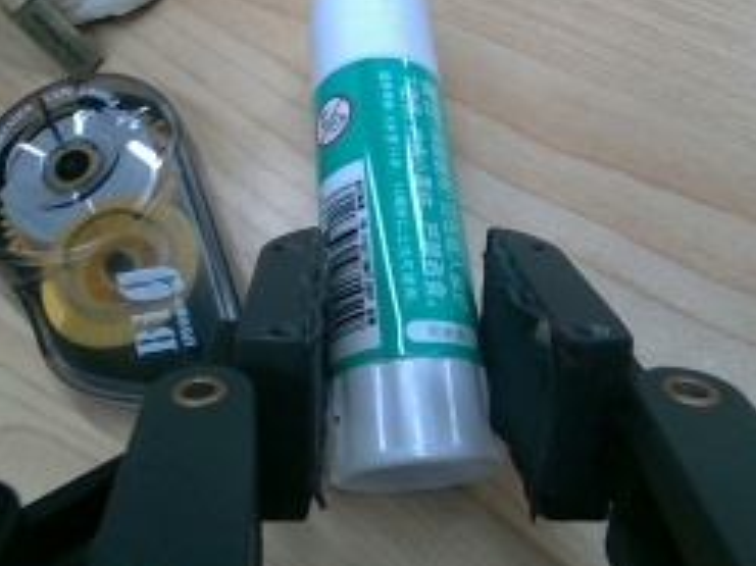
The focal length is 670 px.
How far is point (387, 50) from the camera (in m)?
0.112
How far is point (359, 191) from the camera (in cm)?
9.7
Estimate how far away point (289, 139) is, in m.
0.148
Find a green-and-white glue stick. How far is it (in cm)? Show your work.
Location: (387, 185)
Edges: (322, 231), (463, 226)
Apparent size = √((463 - 322)² + (231 - 226)²) = 141 px
True size ≈ 2.1 cm
Depth = focal length · true size / apparent size = 670 · 2.1 / 141 = 10.0 cm
